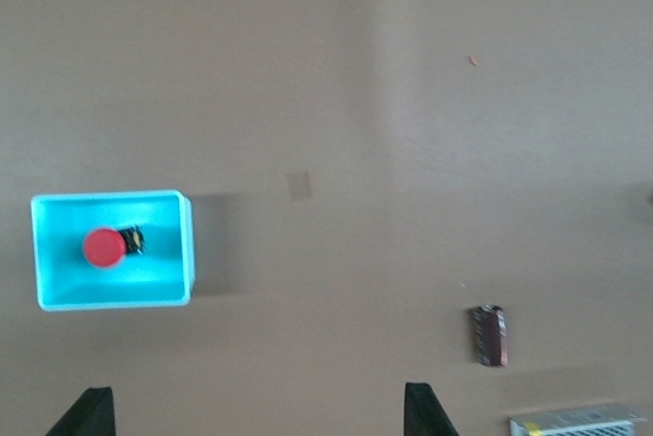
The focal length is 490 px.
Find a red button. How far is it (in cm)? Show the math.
Location: (104, 247)
Edges: (83, 247), (125, 247)
Apparent size = 125 − 83 = 42 px
Actual size ≈ 3.8 cm
Depth = focal length × actual size ÷ apparent size = 490 × 3.8 ÷ 42 = 44.3 cm
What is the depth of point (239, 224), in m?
0.540
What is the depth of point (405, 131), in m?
0.537
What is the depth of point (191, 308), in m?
0.544
